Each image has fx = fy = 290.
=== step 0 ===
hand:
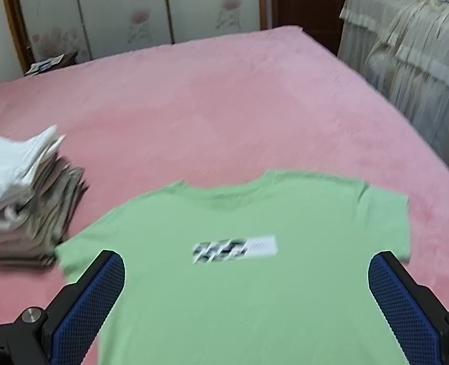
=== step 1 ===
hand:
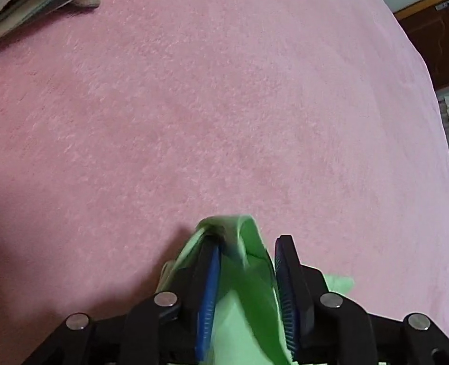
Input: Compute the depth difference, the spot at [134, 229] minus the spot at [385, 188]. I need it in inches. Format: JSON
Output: {"answer_in": -6.1}
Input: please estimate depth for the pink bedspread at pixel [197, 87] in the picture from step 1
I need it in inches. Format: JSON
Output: {"answer_in": 5.4}
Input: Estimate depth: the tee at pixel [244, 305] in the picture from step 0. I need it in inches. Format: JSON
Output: {"answer_in": 16.0}
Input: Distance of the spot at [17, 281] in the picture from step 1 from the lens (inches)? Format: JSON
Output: {"answer_in": 2.9}
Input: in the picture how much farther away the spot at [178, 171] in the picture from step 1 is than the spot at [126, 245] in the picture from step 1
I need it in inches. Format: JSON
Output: {"answer_in": 0.8}
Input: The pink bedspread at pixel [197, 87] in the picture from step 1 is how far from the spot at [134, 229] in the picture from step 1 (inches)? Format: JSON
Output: {"answer_in": 3.0}
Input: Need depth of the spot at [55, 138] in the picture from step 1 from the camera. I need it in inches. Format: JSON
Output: {"answer_in": 3.6}
